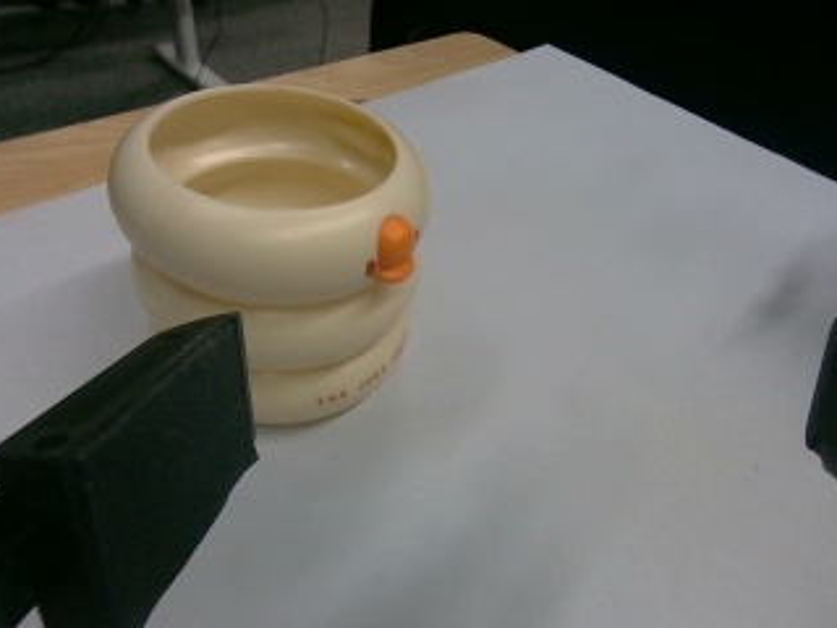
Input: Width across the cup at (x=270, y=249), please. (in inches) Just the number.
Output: 4.1
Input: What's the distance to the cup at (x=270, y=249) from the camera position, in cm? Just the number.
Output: 16.2
